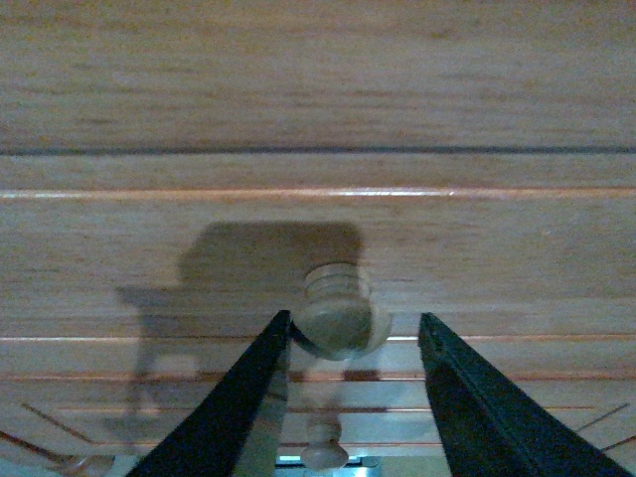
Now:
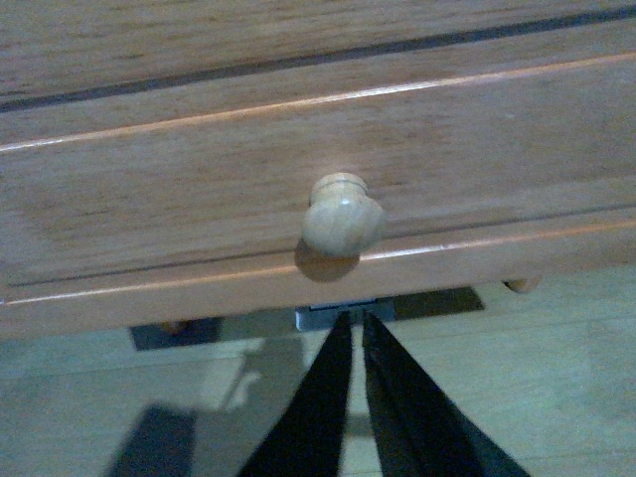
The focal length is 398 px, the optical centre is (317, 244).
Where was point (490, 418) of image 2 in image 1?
out of view
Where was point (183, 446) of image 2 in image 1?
out of view
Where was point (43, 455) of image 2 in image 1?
out of view
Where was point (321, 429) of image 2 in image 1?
on the gripper
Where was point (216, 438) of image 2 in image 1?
out of view
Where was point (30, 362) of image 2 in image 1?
out of view
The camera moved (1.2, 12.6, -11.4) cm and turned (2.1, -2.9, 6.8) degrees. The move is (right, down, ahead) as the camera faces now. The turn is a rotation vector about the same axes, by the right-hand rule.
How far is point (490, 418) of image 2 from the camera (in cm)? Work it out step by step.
Same point in image 1: out of view, so can't triangulate
Depth by eye ≈ 37.3 cm
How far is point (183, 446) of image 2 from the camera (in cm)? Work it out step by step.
Same point in image 1: out of view, so can't triangulate
Depth by eye ≈ 39.1 cm
